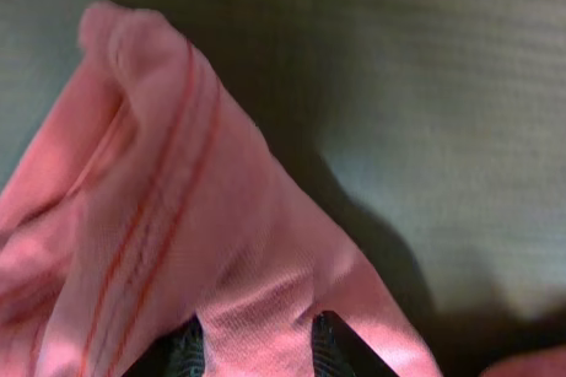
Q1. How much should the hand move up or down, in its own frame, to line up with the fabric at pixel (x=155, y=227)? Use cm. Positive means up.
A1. 2.3

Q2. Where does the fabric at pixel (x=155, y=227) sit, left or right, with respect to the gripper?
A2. left

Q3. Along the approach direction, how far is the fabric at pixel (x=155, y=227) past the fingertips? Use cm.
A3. 1.0

